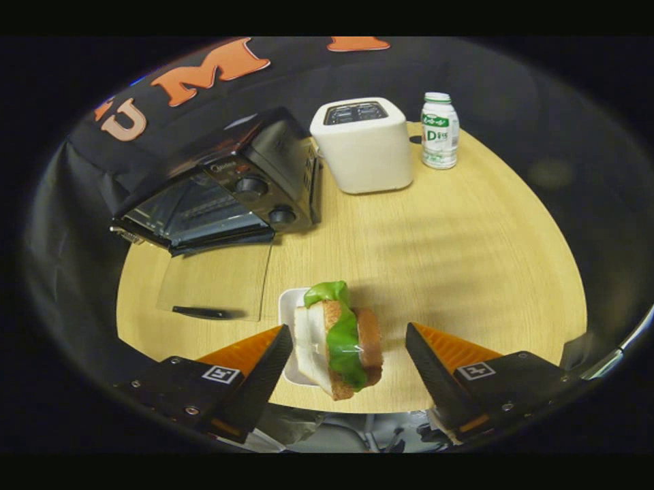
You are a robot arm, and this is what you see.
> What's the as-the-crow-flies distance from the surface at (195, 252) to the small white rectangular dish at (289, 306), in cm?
30.0 cm
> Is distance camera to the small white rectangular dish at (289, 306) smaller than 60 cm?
yes
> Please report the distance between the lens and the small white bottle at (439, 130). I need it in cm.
27.7 cm
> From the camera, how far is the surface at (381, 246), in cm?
30.4 cm
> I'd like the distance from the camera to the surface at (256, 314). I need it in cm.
30.5 cm
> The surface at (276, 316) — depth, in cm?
29.4 cm
